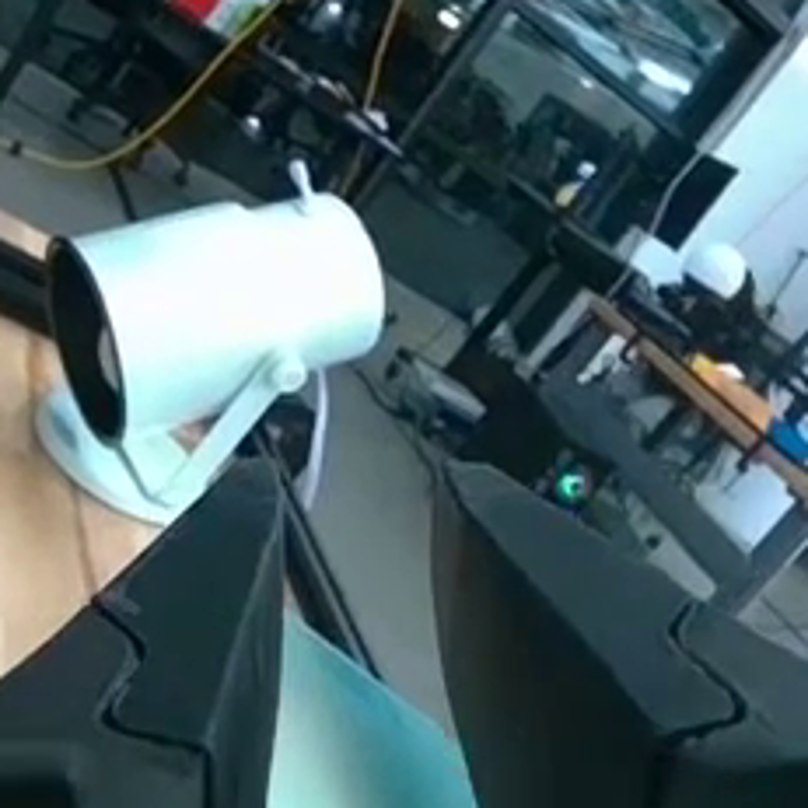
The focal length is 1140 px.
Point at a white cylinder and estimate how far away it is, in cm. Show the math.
Location: (218, 285)
Edges: (59, 346), (380, 272)
Size in pixels = √((380 − 59)² + (346 − 272)²) = 329 px
Physical size ≈ 17.2 cm
Depth = focal length × physical size / size in pixels = 1140 × 17.2 / 329 = 59.6 cm
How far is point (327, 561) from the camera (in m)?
0.63
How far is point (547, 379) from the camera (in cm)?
362.4
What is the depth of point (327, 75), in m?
4.23
